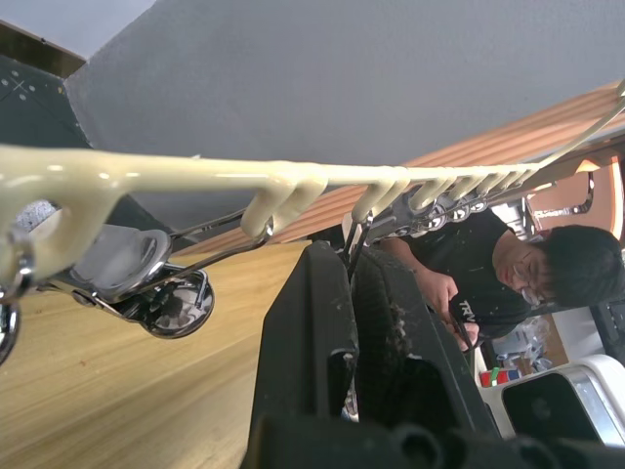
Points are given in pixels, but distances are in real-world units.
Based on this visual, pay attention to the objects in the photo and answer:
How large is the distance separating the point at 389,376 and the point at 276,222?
0.124ft

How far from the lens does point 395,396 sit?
63mm

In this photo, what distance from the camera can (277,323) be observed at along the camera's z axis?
0.223 feet

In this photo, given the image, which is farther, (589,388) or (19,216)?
(589,388)

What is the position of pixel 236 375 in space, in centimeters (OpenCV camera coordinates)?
(-8.3, 14.6, 40.3)

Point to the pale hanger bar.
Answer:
(175, 177)

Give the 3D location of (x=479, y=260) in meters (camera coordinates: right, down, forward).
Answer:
(0.424, 0.061, 0.989)

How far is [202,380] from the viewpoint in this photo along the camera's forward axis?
36.7cm

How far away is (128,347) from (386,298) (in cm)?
31.6

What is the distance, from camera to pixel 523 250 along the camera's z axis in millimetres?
935

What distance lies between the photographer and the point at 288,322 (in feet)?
0.219

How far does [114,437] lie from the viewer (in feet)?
0.930

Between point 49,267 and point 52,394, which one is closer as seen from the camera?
point 49,267

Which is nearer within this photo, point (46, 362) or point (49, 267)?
point (49, 267)

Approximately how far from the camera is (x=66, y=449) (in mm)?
257

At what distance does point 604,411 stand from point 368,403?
0.128 m

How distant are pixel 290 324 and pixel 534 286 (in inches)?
39.85

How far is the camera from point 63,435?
26.0cm
